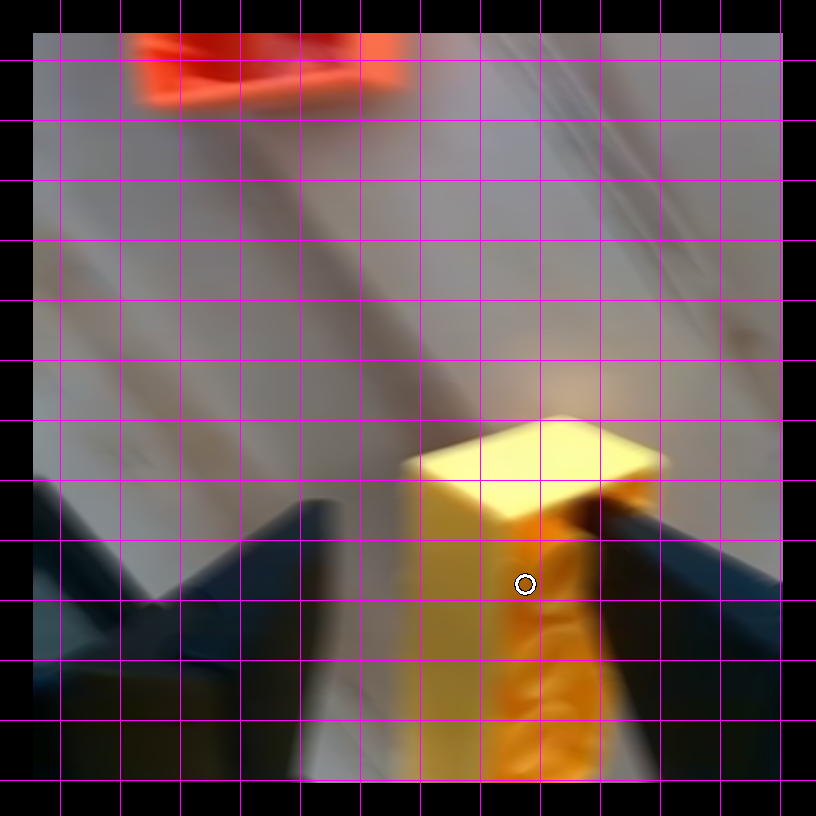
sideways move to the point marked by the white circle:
0.6 centimeters right.
